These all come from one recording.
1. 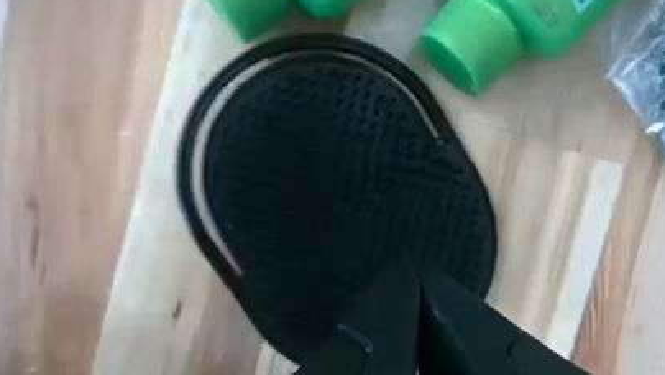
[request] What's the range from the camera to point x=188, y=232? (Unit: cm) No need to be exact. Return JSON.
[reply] {"estimate_cm": 15}
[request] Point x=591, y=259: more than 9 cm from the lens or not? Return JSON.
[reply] {"estimate": true}
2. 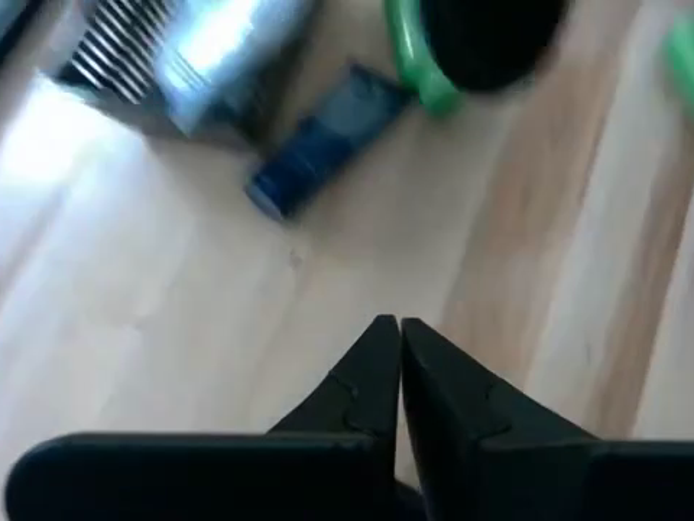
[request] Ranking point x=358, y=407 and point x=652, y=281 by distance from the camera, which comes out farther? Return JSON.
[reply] {"estimate": "point x=652, y=281"}
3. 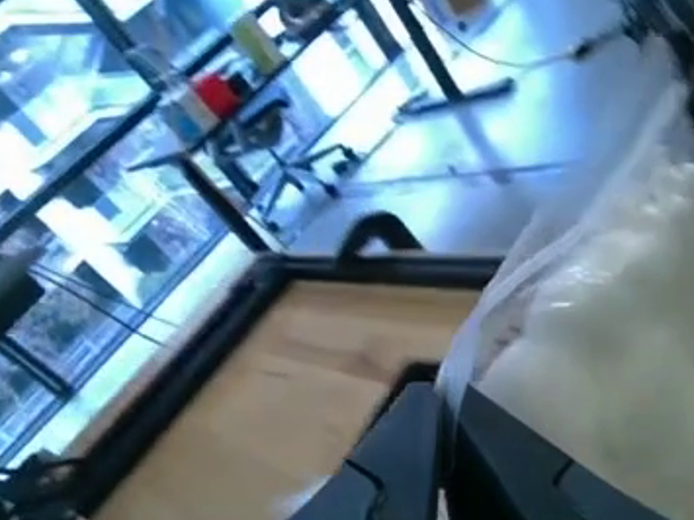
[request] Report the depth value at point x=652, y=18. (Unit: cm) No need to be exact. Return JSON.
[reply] {"estimate_cm": 157}
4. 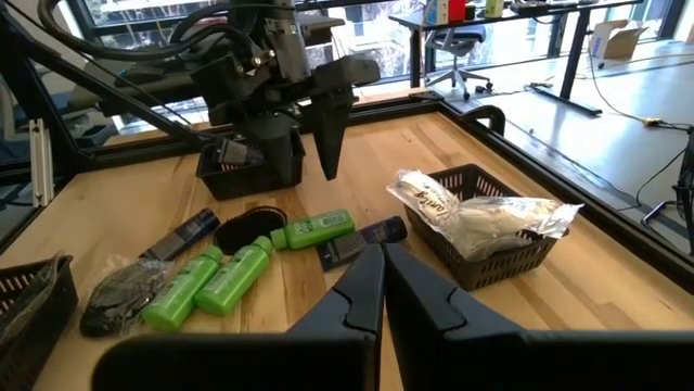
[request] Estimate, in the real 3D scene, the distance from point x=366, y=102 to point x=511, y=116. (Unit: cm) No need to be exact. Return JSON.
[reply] {"estimate_cm": 240}
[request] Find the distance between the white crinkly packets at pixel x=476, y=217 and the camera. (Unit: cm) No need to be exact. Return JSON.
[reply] {"estimate_cm": 32}
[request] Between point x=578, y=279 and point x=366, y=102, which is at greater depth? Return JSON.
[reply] {"estimate": "point x=366, y=102"}
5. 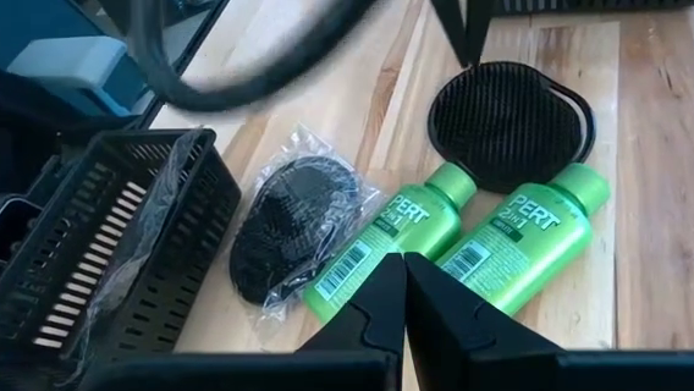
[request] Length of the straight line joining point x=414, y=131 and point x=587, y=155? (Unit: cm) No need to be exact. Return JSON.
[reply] {"estimate_cm": 10}
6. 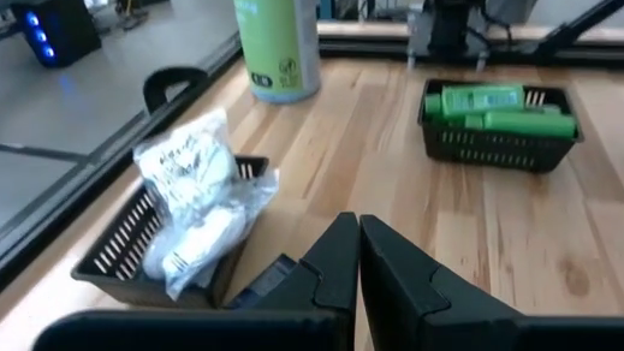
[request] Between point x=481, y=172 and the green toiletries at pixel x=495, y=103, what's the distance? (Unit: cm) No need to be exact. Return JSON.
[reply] {"estimate_cm": 7}
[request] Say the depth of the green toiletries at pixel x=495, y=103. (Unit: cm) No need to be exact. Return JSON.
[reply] {"estimate_cm": 39}
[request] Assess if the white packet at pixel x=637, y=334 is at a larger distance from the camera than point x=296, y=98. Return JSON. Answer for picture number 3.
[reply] {"estimate": false}
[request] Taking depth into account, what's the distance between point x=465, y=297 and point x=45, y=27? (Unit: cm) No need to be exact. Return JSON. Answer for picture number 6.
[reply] {"estimate_cm": 389}
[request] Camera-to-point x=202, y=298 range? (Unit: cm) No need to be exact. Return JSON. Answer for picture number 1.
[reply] {"estimate_cm": 15}
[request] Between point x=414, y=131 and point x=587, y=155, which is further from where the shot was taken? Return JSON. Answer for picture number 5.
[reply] {"estimate": "point x=414, y=131"}
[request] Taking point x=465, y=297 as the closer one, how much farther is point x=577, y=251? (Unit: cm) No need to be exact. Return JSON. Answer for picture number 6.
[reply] {"estimate_cm": 27}
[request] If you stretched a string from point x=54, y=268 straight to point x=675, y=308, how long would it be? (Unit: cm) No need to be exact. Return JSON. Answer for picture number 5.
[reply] {"estimate_cm": 33}
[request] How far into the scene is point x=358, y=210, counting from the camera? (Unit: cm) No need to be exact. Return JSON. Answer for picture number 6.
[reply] {"estimate_cm": 39}
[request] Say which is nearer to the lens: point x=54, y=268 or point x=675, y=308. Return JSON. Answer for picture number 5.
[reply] {"estimate": "point x=675, y=308"}
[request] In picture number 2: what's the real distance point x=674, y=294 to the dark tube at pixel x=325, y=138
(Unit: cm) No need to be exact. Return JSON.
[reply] {"estimate_cm": 18}
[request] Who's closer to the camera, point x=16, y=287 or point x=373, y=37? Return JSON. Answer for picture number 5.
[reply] {"estimate": "point x=16, y=287"}
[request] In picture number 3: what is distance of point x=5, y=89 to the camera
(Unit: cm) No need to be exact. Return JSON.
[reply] {"estimate_cm": 332}
